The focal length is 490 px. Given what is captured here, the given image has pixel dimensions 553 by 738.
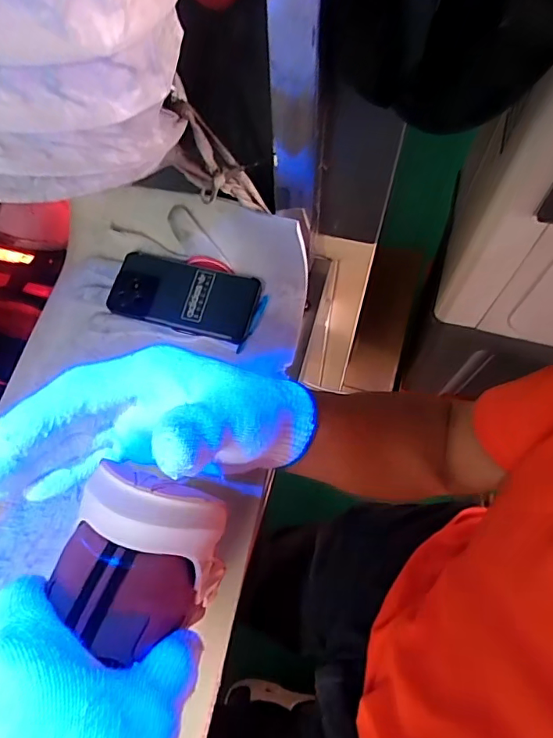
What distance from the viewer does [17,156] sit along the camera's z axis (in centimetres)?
27.9

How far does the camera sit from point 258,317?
1.840 feet

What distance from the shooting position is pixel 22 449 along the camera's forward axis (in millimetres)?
239

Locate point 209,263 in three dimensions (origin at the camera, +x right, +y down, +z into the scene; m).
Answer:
(-0.079, -0.124, 0.583)

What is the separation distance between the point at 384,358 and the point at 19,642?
0.90 m

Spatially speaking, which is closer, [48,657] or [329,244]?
[48,657]

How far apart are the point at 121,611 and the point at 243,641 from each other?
1.882 feet

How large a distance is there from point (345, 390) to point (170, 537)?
0.82 metres

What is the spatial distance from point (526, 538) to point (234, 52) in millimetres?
431

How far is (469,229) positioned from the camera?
752mm

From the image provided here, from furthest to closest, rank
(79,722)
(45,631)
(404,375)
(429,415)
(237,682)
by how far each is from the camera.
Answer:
(404,375), (237,682), (429,415), (45,631), (79,722)

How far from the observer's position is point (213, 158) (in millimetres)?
420

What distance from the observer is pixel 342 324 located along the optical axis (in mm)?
765

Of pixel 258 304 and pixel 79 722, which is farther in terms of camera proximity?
pixel 258 304

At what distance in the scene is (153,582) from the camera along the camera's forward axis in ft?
0.80

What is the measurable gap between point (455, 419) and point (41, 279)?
1.797 feet

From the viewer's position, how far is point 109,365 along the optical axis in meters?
0.27

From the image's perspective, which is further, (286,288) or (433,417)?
(286,288)

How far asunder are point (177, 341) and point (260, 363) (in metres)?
0.10

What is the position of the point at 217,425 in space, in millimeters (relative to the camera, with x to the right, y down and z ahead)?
(-28, 27, 237)

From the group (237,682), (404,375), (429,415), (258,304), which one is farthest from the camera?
(404,375)

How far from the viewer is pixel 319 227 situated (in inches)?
22.41

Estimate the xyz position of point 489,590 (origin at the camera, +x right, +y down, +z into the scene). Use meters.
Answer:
(0.150, 0.156, 0.348)
